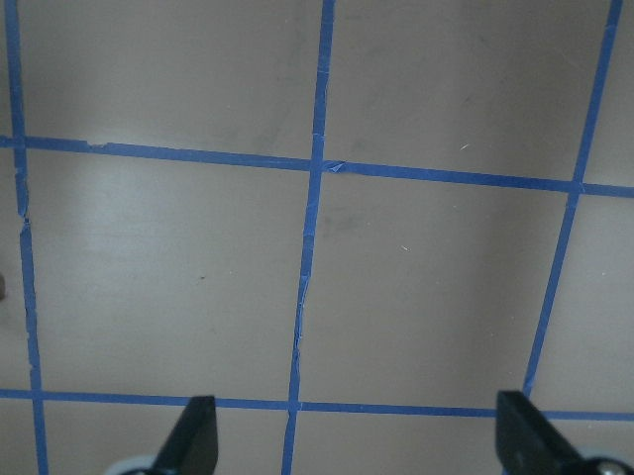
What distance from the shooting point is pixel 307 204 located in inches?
15.82

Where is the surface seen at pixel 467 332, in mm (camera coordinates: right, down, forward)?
(144, 90, 446)

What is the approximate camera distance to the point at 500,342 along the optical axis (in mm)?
452

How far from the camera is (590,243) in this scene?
429mm

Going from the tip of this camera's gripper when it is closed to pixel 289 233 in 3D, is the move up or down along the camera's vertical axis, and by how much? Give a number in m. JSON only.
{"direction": "up", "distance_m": 0.063}

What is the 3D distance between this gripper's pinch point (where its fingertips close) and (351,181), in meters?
0.262

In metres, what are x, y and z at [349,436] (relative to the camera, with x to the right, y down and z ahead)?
(0.031, 0.202, 0.469)

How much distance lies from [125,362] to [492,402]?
36.5 centimetres

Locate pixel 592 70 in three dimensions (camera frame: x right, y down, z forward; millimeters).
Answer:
(232, -142, 387)

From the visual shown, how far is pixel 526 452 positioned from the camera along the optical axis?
124 mm

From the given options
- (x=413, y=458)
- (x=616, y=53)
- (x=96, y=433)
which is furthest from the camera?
(x=413, y=458)

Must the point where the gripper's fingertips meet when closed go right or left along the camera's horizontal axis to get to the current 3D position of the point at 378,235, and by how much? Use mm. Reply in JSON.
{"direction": "right", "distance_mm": 42}

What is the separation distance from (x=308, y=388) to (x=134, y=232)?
0.220m

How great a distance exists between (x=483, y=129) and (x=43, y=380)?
0.461 meters

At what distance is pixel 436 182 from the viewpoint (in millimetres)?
404

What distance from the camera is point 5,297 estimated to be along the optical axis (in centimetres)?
40.5

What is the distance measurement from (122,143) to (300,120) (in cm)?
14.8

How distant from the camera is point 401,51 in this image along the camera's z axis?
0.373 m

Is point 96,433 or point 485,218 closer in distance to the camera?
point 485,218

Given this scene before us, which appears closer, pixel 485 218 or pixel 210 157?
pixel 210 157

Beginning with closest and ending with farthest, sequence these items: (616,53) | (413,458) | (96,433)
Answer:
1. (616,53)
2. (96,433)
3. (413,458)

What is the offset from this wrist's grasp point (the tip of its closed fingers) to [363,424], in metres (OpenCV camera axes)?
(0.033, 0.130, 0.305)

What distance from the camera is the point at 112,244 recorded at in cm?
40.0

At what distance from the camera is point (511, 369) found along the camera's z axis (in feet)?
1.510

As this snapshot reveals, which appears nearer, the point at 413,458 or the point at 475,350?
the point at 475,350

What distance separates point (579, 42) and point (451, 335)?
11.04 inches

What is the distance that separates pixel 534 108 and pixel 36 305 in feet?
1.539
